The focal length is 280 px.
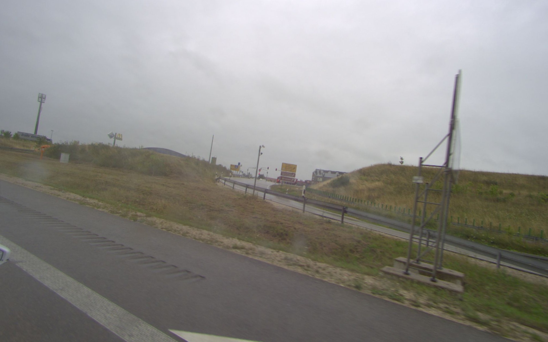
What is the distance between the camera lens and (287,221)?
10.8m

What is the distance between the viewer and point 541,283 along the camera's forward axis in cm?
669

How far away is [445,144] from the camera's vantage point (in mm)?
5417

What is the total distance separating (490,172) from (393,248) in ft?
224

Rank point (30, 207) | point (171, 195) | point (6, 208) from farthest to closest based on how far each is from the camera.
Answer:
1. point (171, 195)
2. point (30, 207)
3. point (6, 208)

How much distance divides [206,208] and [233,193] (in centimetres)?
875

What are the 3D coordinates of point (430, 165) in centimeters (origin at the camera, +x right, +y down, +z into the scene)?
(324, -27, 589)

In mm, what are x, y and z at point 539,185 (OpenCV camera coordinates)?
(50970, 1177, 54385)

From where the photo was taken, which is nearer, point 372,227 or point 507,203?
point 372,227

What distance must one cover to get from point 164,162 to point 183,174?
417cm

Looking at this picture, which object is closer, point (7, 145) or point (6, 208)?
point (6, 208)

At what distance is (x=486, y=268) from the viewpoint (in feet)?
24.3

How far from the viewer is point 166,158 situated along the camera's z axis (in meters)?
36.7

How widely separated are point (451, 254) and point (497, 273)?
4.53 ft

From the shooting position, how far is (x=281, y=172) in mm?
57747

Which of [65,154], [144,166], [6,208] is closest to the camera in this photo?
[6,208]

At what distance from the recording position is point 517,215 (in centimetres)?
3735

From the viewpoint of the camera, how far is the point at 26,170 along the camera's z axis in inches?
782

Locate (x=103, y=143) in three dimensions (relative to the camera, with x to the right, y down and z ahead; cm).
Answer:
(-3118, -617, 5099)

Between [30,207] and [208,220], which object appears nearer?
[30,207]

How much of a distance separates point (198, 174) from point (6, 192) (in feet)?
80.2

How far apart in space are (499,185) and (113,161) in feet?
227

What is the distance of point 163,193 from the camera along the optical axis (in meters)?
14.1
